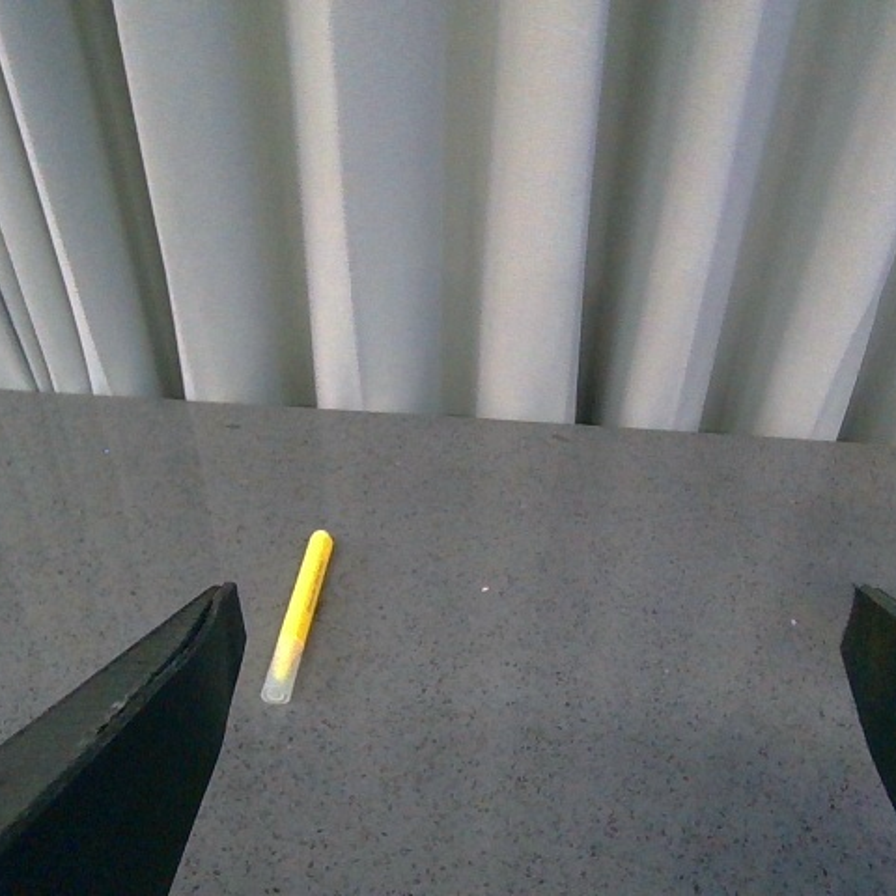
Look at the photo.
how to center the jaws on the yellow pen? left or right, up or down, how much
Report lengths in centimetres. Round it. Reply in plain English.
The horizontal and vertical correction to target the yellow pen is 11cm to the left and 23cm down.
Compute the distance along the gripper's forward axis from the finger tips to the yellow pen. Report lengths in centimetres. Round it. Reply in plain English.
Looking down the gripper's axis, the fingertips are behind the yellow pen by 23cm.
